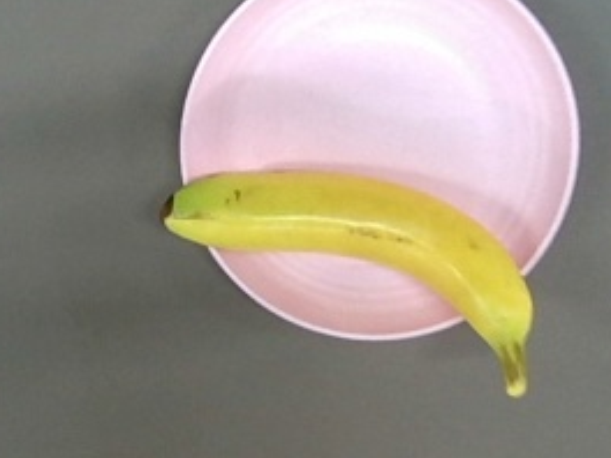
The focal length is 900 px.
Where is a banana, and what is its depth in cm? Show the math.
Position in the image: (396, 227)
Edges: (217, 173), (530, 323)
Size in the image = sqrt((530 - 217)^2 + (323 - 173)^2) = 347 px
Physical size ≈ 16.9 cm
Depth = focal length * physical size / size in the image = 900 * 16.9 / 347 = 43.8 cm
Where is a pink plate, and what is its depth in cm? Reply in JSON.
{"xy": [376, 61], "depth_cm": 45.0}
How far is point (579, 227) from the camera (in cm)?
47.5
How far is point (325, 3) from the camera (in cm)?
44.0
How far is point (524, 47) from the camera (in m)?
0.434
